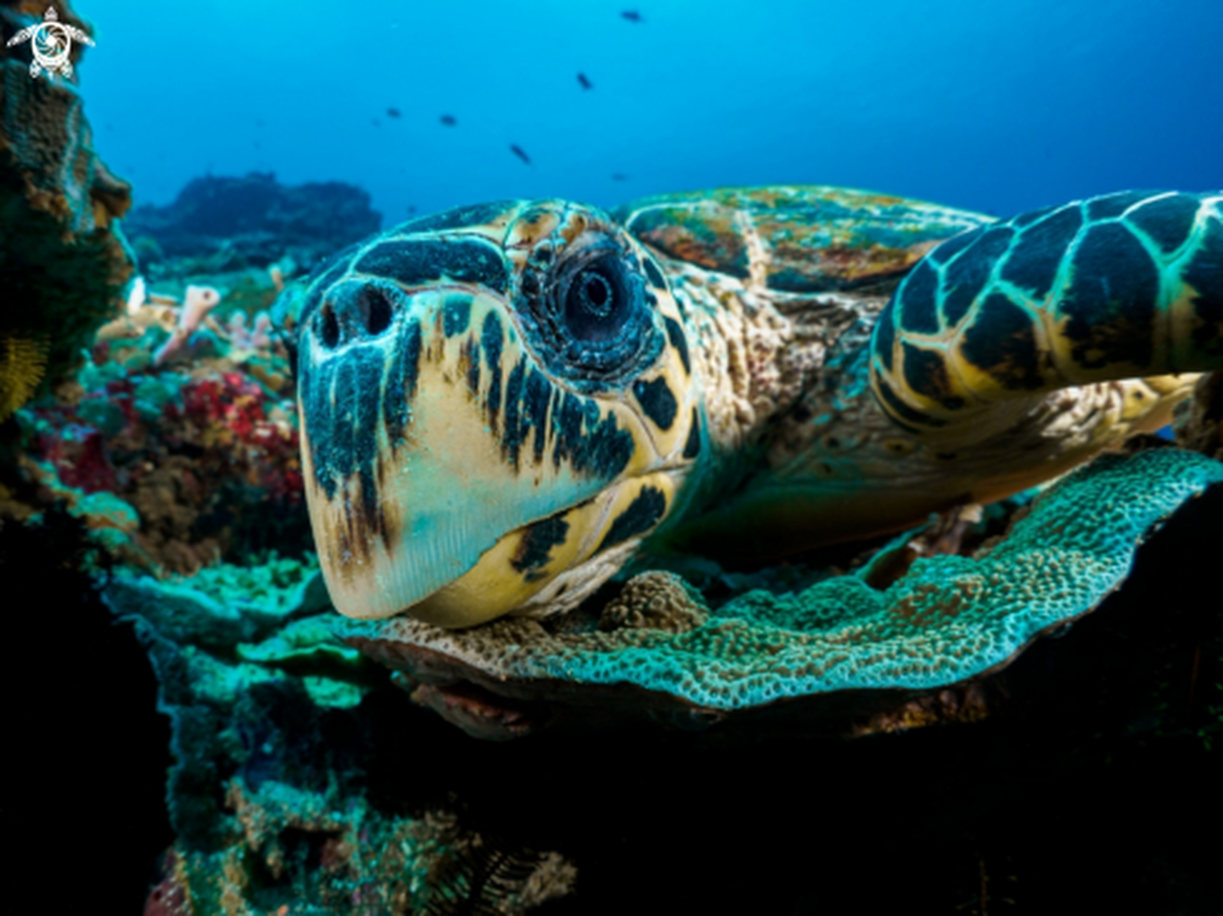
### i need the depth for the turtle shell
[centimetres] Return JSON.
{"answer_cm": 63.2}

